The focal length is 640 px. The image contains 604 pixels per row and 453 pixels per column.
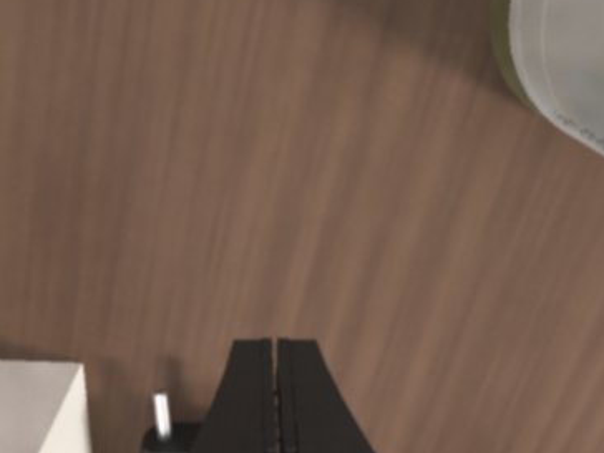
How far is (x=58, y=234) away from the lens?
0.591ft

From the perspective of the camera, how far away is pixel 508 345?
0.657 ft

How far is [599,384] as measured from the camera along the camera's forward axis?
0.679ft

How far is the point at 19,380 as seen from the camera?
187mm

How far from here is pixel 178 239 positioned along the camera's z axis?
0.182 m
